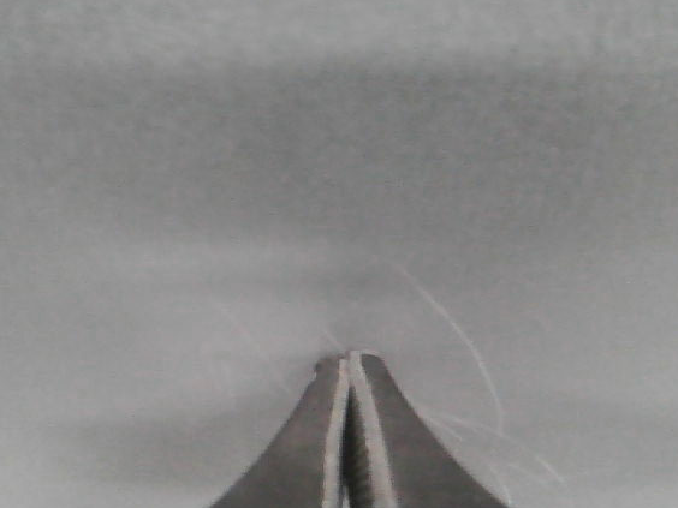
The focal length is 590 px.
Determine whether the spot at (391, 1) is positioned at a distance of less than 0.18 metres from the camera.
Yes
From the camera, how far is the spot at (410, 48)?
The depth is 0.093 metres.
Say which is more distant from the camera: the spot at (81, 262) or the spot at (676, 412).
The spot at (676, 412) is farther.
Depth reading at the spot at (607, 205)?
About 0.109 metres from the camera.
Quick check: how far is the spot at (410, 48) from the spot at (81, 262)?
Best guess: 0.074 metres.
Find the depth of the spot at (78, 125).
0.101 metres.
